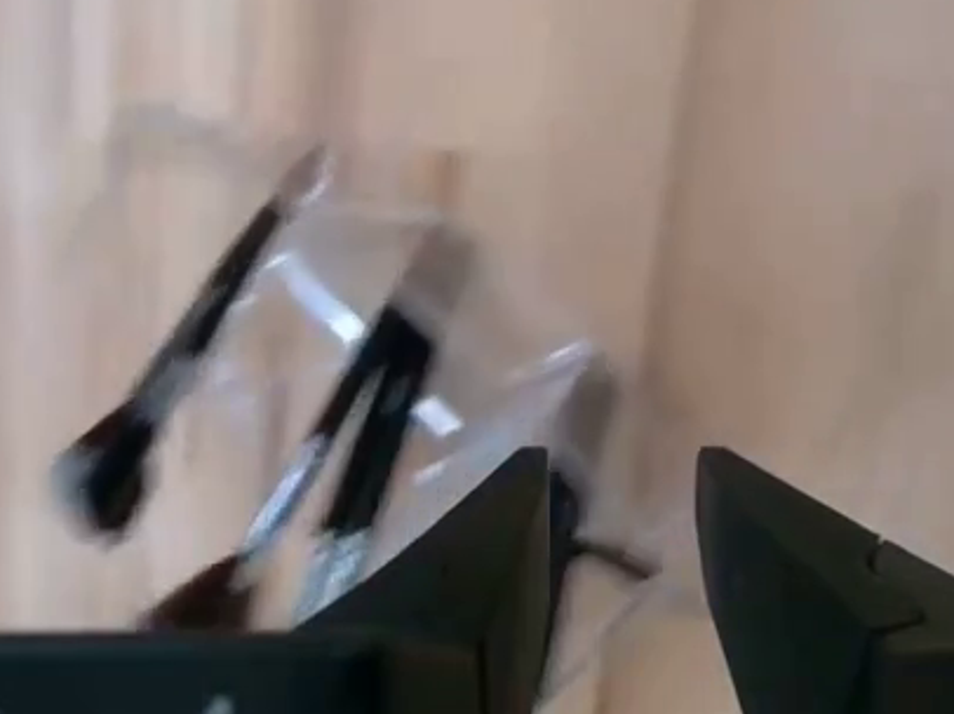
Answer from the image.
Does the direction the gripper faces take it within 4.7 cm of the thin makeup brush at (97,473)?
no

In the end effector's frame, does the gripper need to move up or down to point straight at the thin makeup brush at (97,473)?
Shift down.

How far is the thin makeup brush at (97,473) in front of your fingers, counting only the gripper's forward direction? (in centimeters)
Close to 5.3 cm.

